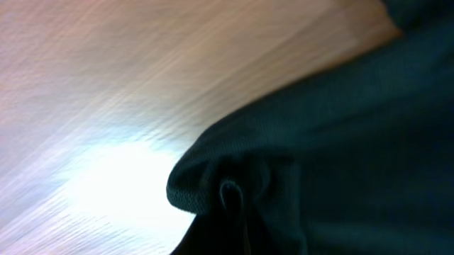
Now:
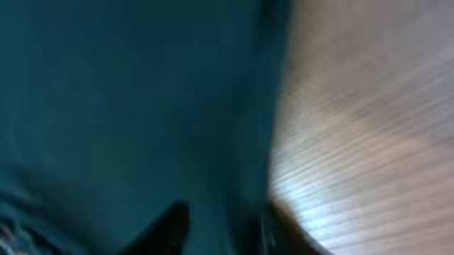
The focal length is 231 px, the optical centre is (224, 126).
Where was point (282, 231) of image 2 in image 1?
on the gripper
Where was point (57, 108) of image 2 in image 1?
out of view
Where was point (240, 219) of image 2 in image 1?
out of view
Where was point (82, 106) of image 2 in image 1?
out of view
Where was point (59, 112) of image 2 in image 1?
out of view
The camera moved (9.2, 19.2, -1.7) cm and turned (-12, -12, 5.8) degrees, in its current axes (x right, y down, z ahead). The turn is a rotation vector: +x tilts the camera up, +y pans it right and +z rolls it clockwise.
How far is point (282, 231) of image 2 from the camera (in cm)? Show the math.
Same point in image 1: it moves with the camera, so can't triangulate
Depth ~ 6.7 cm
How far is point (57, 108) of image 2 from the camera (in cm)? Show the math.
Same point in image 1: out of view, so can't triangulate
Depth ~ 20.3 cm
